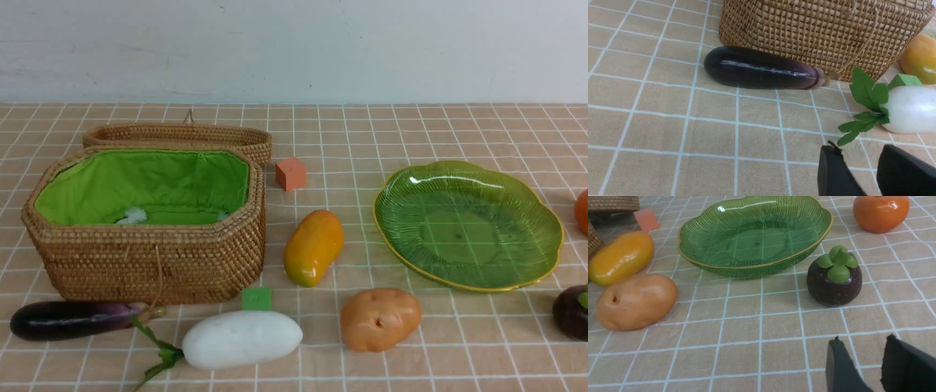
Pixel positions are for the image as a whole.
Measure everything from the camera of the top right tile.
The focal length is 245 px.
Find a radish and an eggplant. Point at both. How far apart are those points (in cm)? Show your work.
Radish: pixel (911, 109), depth ~ 27.1 cm
Eggplant: pixel (762, 68), depth ~ 27.0 cm
Difference across the image ~ 17.0 cm
Depth difference = 27.1 - 27.0 = 0.1 cm
Total distance = sqrt(difference across the image**2 + depth difference**2) = sqrt(17.0**2 + 0.1**2) = 17.0 cm
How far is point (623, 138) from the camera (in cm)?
20.2
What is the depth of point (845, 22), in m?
0.282
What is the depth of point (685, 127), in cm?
22.6
